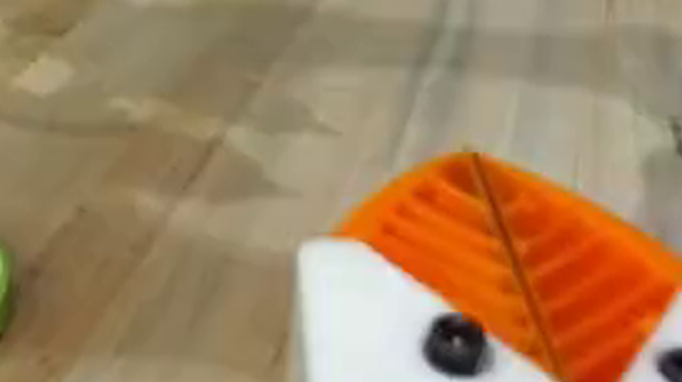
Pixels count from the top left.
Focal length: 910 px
[request] Is it the surface at (191, 318) or the surface at (51, 96) that's farther from the camera?
Options: the surface at (191, 318) | the surface at (51, 96)
[reply] the surface at (51, 96)
[request] Assess if the surface at (663, 168) is at a larger distance from the camera than the surface at (66, 8).
Options: Yes | No
[reply] No
[request] Which is farther away in this picture, the surface at (603, 48) or the surface at (266, 233)?
Options: the surface at (266, 233) | the surface at (603, 48)
[reply] the surface at (603, 48)
[request] How far does the camera sit from the surface at (588, 26)?
Options: 62.3 cm | 39.6 cm | 98.1 cm | 25.2 cm
[reply] 62.3 cm
